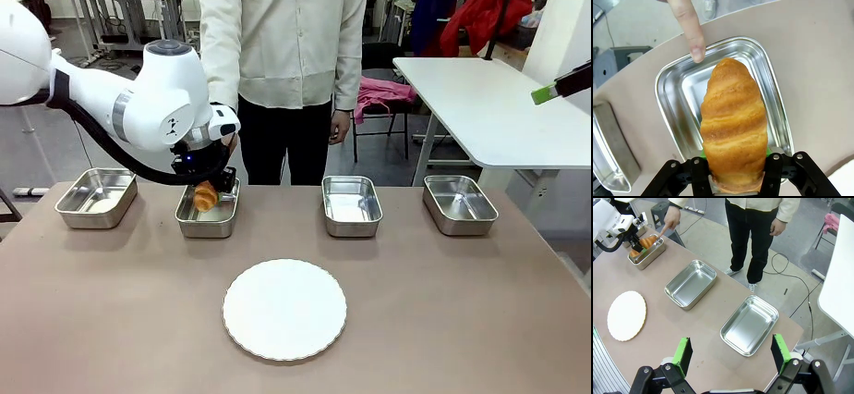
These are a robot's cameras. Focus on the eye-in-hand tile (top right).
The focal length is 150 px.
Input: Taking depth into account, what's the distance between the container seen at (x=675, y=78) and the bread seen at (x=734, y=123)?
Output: I'd say 10.9 centimeters.
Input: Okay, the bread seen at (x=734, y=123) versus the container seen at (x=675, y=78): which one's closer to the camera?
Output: The bread is closer to the camera.
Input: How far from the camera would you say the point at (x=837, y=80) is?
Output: Maybe 18.0 centimeters.
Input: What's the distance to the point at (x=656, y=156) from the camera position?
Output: The camera is 23.6 centimeters from the point at (x=656, y=156).
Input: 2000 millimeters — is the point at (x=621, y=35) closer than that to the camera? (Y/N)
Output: Y
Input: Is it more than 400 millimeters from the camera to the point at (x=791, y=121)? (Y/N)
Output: N
